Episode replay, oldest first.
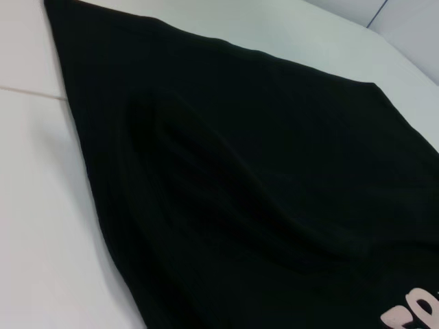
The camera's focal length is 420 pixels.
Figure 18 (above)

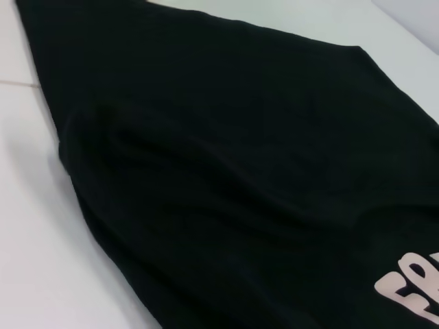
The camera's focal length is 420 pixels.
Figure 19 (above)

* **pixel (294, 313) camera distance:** 228 mm.
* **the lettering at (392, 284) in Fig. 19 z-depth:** 288 mm.
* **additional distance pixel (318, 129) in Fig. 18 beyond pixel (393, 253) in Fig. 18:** 116 mm.
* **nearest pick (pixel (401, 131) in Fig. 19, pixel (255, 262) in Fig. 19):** Pixel (255, 262) in Fig. 19.
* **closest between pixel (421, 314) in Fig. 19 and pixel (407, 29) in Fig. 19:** Pixel (421, 314) in Fig. 19.
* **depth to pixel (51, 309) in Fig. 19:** 187 mm.
